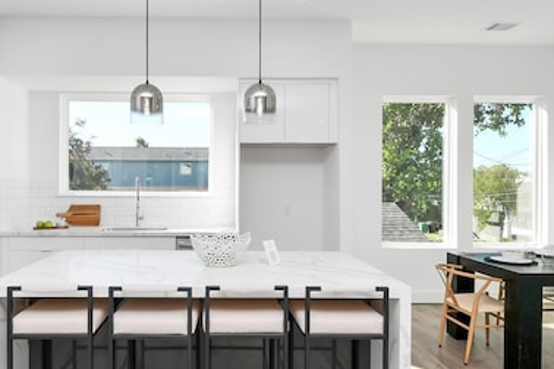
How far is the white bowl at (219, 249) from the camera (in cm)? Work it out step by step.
Edges: (189, 241), (250, 241)
Physical span: about 31.5 cm
Span in the image = 250 - 189 = 61 px
Focal length: about 480 px
Depth = focal length * physical span / span in the image = 480 * 31.5 / 61 = 247.9 cm
